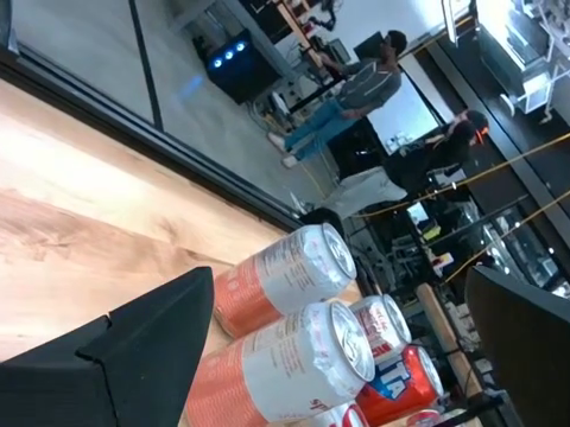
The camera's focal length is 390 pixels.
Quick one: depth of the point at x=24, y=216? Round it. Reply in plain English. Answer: The point at x=24, y=216 appears at a camera distance of 9 inches.
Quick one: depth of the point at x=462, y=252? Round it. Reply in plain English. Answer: The point at x=462, y=252 appears at a camera distance of 130 inches.
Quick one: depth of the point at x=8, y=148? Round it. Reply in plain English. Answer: The point at x=8, y=148 appears at a camera distance of 10 inches.
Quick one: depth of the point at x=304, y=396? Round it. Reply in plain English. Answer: The point at x=304, y=396 appears at a camera distance of 9 inches.
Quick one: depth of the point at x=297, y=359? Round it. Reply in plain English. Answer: The point at x=297, y=359 appears at a camera distance of 9 inches.
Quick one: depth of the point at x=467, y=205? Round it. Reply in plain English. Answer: The point at x=467, y=205 appears at a camera distance of 133 inches.
